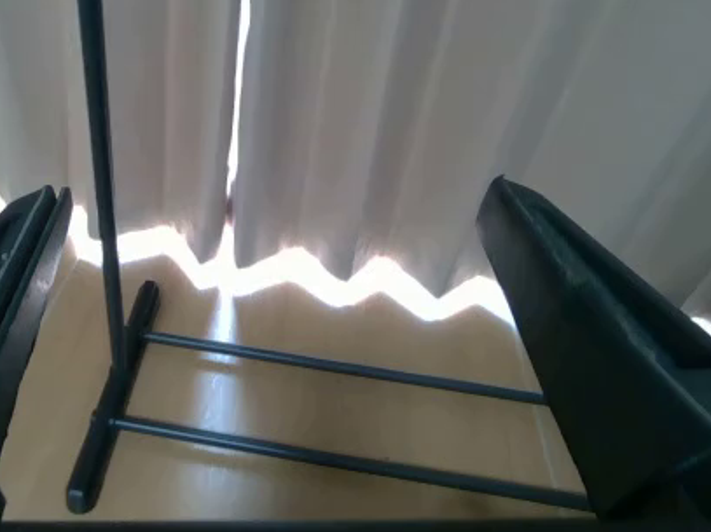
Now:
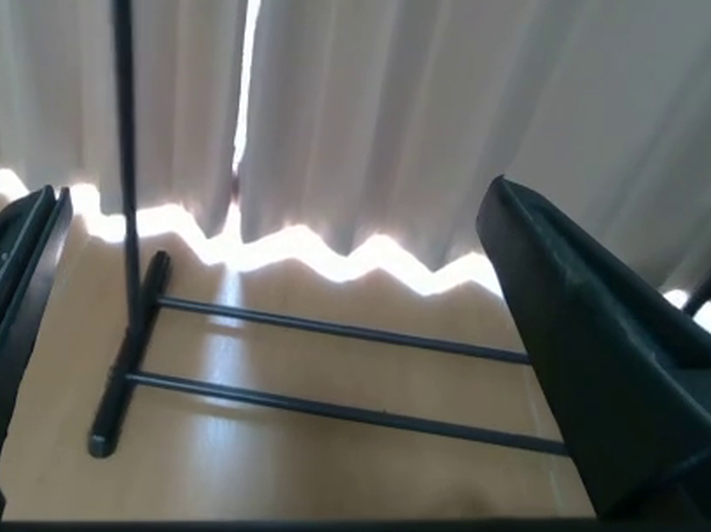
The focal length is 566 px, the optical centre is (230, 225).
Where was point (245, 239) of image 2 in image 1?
[240, 263]
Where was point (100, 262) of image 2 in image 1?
[86, 290]
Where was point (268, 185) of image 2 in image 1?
[263, 204]
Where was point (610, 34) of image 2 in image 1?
[631, 48]
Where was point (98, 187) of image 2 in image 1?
[85, 207]
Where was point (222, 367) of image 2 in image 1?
[213, 409]
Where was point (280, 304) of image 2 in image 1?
[276, 336]
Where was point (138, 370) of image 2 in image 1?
[122, 415]
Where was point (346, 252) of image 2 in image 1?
[346, 275]
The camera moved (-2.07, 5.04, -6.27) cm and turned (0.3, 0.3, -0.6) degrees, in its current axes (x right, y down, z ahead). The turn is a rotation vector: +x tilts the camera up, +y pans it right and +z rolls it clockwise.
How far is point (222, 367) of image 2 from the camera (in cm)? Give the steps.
Same point in image 1: (213, 409)
Lens distortion: small
With the camera's turn undone = (213, 409) rotated by (-0.3, -0.3, 0.6) degrees = (208, 412)
Shift in y = 412 − 367 = 45 px
Pixels from centre = 412 − 225 = 187 px
Depth = (focal length × move down − pixels from centre × move ahead) ÷ shift = (566 × 5.04 − 187 × (-6.27)) ÷ 45 = (2852.64 − (-1172.49)) ÷ 45 = 4025.13 ÷ 45 = 89.4 cm
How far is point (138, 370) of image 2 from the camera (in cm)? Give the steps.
Same point in image 1: (122, 415)
Lens distortion: small
With the camera's turn undone = (122, 415) rotated by (-0.3, -0.3, 0.6) degrees = (117, 417)
Shift in y = 417 − 370 = 47 px
Pixels from centre = 417 − 225 = 192 px
Depth = (focal length × move down − pixels from centre × move ahead) ÷ shift = (566 × 5.04 − 192 × (-6.27)) ÷ 47 = (2852.64 − (-1203.84)) ÷ 47 = 4056.48 ÷ 47 = 86.3 cm
